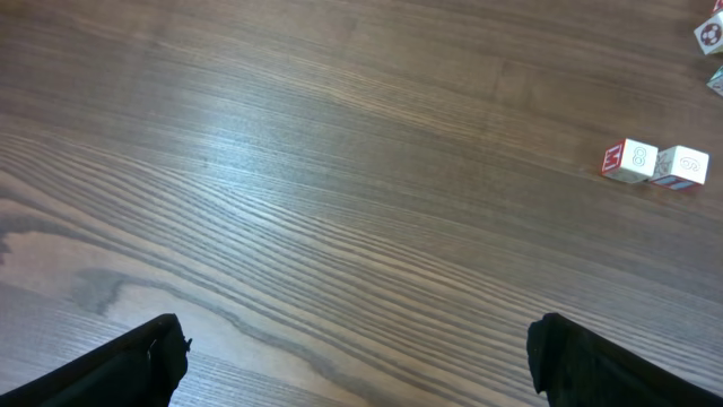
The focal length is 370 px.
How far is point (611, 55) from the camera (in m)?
0.388
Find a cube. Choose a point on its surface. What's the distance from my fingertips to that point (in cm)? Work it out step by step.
Where the fingertips would meet: at (358, 334), depth ≈ 9.5 cm
Cube: at (630, 156), depth ≈ 33.3 cm
Ahead = object depth - fingertip depth = 33.3 - 9.5 = 23.8 cm
Right of the fingertips ≈ 24.7 cm
Down from the fingertips ≈ -7.8 cm
Distance = √(ahead² + right² + down²) = √(23.8² + 24.7² + (-7.8)²) = 35.2 cm
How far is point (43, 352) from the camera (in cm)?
33.1
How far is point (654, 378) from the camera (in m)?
0.062
